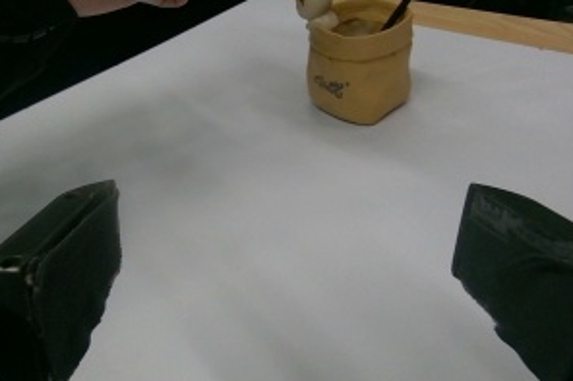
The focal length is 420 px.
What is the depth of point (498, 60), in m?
0.368
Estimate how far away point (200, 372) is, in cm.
21.7
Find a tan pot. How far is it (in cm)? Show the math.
Position in the image: (359, 72)
Edges: (360, 0), (360, 122)
Size in the image = 122 - 0 = 122 px
Actual size ≈ 9.9 cm
Distance = focal length * actual size / size in the image = 420 * 9.9 / 122 = 34.1 cm
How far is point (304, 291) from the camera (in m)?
0.240
